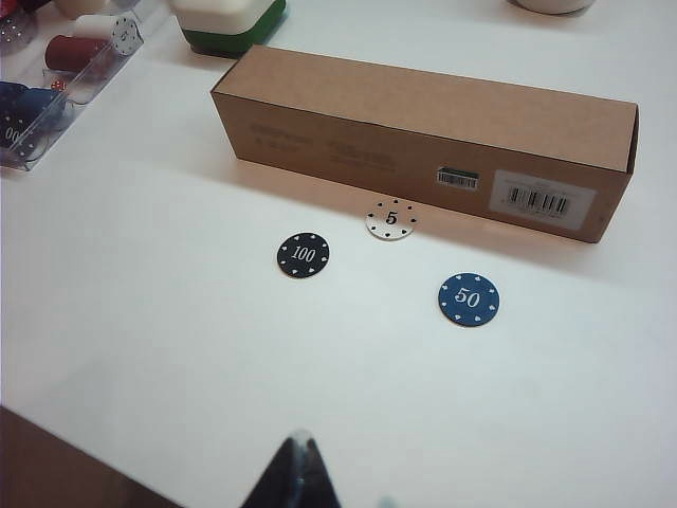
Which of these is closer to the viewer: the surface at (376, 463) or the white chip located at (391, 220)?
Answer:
the surface at (376, 463)
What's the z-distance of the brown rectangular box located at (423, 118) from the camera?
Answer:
32.0cm
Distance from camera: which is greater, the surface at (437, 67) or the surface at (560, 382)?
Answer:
the surface at (437, 67)
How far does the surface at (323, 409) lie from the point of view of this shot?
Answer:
28.5cm
